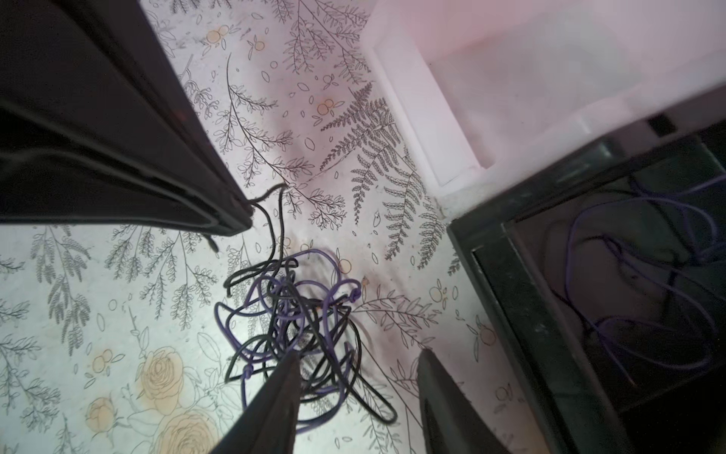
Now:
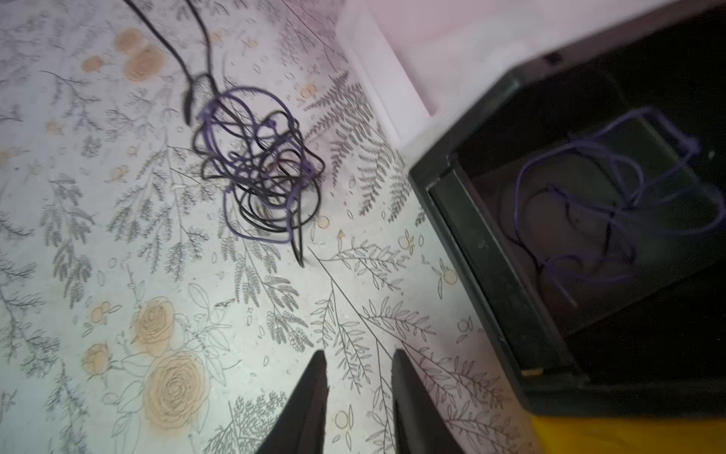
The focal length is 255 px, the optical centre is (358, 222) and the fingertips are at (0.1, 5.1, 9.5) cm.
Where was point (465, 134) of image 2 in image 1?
[531, 202]
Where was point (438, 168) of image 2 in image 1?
[490, 234]
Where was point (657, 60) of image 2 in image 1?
out of view
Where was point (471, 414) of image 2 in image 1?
out of view
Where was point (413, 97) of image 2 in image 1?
[459, 140]
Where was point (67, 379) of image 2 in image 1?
[70, 435]
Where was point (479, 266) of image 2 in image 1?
[535, 350]
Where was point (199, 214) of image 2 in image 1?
[206, 251]
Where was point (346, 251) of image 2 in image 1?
[371, 302]
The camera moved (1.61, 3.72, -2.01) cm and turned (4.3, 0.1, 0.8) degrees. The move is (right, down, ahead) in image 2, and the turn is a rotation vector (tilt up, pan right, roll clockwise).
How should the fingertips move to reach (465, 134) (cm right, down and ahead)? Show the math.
Same point in image 1: (531, 202)
Lens distortion: small
Corrected for the turn = (531, 202) rotated by (-4.3, -0.1, -0.8) degrees = (530, 219)
Shift in y = 219 - 134 = 85 px
Pixels from centre = 219 - 222 = -3 px
Depth = (focal length · move down - pixels from centre · move ahead) / shift = (255 · 3.72 - (-3) · (-2.01)) / 85 = (948.6 - 6.03) / 85 = 942.57 / 85 = 11.1 cm
Right of the camera ≈ 4.7 cm
Down from the camera ≈ -3.6 cm
From the fingertips = (right, down, depth) - fingertips = (4.7, -3.6, 11.1) - (0.1, 5.1, 9.5) = (4.6, -8.7, 1.6) cm
If I closed now, would that point be between the fingertips? no
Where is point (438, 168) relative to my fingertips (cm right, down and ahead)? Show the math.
Same point in image 1: (490, 234)
Lens distortion: small
Corrected for the turn = (490, 234) rotated by (-4.3, -0.1, -0.8) degrees = (491, 251)
Shift in y = 251 - 168 = 83 px
Pixels from centre = 251 - 222 = 29 px
Depth = (focal length · move down - pixels from centre · move ahead) / shift = (255 · 3.72 - 29 · (-2.01)) / 83 = (948.6 - (-58.29)) / 83 = 1006.89 / 83 = 12.1 cm
Right of the camera ≈ 3.8 cm
Down from the camera ≈ -2.4 cm
From the fingertips = (right, down, depth) - fingertips = (3.8, -2.4, 12.1) - (0.1, 5.1, 9.5) = (3.7, -7.5, 2.6) cm
If I closed now, would that point be between the fingertips? no
